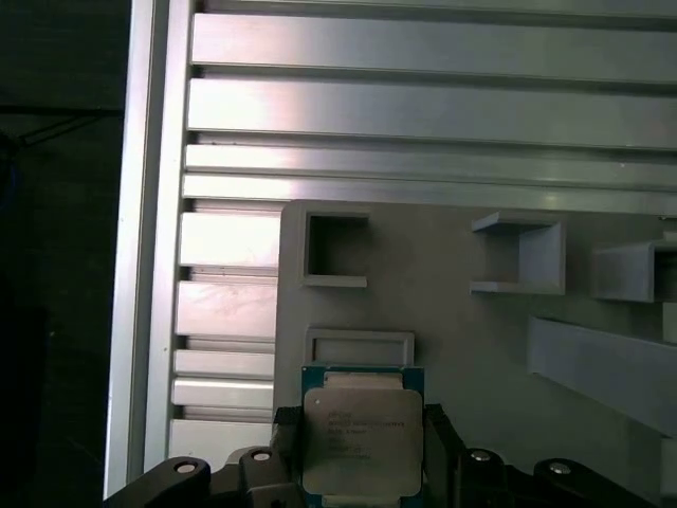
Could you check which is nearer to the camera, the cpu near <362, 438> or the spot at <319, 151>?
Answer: cpu near <362, 438>
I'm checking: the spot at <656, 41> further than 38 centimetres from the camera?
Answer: No.
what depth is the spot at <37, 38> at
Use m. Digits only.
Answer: 1.142
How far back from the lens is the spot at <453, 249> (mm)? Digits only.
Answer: 236
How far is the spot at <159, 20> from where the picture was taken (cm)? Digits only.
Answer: 24.9
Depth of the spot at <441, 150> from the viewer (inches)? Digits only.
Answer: 9.7
